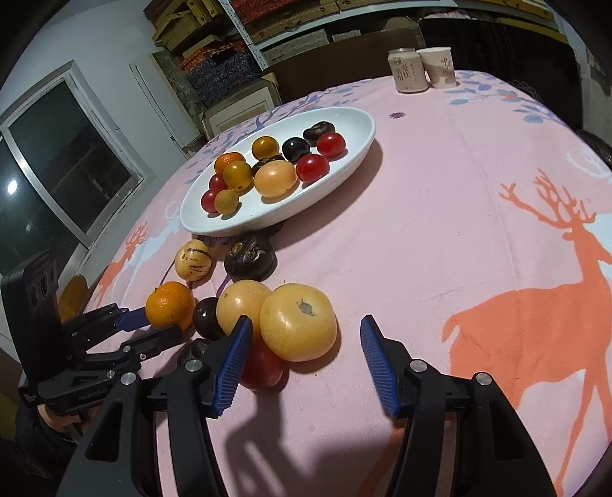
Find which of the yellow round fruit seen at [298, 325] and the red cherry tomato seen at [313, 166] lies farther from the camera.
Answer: red cherry tomato
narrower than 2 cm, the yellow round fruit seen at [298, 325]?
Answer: no
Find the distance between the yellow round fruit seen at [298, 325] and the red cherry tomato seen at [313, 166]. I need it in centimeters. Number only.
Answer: 14.8
